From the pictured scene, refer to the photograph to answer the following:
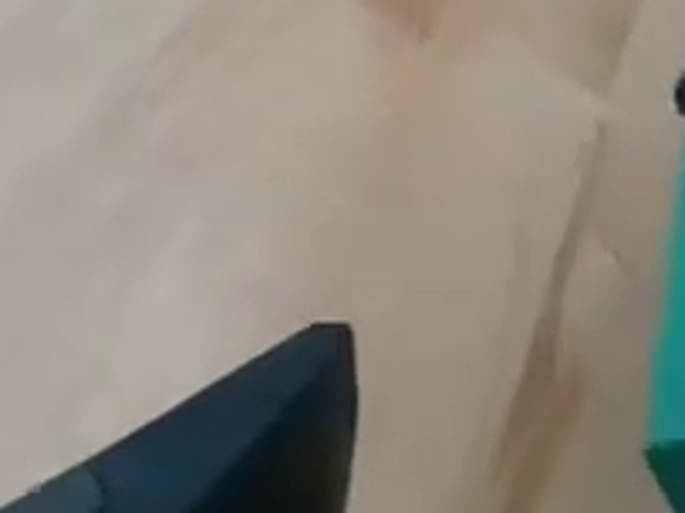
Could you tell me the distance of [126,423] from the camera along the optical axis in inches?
7.34

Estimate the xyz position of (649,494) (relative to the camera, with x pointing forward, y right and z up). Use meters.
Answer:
(0.206, 0.059, -0.046)

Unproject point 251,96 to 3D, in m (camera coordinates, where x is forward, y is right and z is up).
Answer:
(0.233, -0.018, 0.034)

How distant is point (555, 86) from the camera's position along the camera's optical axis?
263mm

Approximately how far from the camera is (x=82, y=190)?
0.209 metres

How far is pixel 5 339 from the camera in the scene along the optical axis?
18.9cm

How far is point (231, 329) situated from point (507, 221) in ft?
0.220

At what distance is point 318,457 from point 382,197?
0.443 ft

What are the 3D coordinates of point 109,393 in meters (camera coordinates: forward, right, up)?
(0.188, -0.037, -0.022)

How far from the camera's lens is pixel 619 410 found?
0.214 metres

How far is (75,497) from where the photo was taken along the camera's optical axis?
75 mm

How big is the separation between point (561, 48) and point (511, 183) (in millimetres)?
52

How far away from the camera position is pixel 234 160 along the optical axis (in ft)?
0.729

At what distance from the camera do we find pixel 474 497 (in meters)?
0.195

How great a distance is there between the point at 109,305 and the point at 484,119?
96 mm

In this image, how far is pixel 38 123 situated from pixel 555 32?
13.0 cm

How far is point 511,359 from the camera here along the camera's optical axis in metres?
0.214
